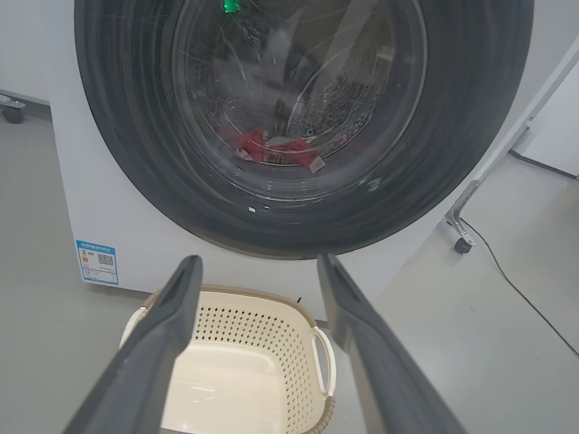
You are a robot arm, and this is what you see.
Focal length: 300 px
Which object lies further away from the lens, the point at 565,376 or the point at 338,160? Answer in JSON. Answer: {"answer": "point at 565,376"}
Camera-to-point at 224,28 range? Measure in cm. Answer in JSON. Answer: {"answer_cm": 33.8}
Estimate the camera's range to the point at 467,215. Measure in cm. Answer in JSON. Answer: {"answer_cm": 143.0}
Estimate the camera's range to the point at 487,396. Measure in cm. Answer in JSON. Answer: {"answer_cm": 68.1}
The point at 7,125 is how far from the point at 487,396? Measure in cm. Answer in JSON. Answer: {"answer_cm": 143.3}
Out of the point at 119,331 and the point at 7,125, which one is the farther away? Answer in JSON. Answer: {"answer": "point at 7,125"}
